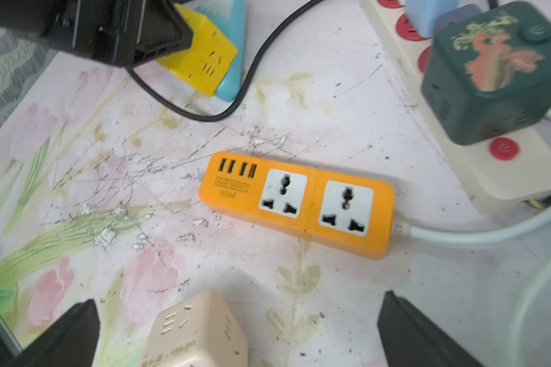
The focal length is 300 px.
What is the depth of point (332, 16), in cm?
35.7
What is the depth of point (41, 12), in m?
0.190
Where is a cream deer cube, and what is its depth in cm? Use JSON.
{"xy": [194, 356], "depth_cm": 17.5}
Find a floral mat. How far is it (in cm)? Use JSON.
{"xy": [134, 183], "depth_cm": 35.6}
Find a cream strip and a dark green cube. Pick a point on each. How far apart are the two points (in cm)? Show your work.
Cream strip: pixel (484, 169), depth ≈ 20.4 cm
Dark green cube: pixel (504, 67), depth ≈ 16.9 cm
Offset across the image ≈ 5.9 cm
Depth offset = 20.4 - 16.9 = 3.5 cm
Straight-line distance = √(offset across the image² + depth offset²) = √(5.9² + 3.5²) = 6.9 cm
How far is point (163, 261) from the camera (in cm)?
29.7
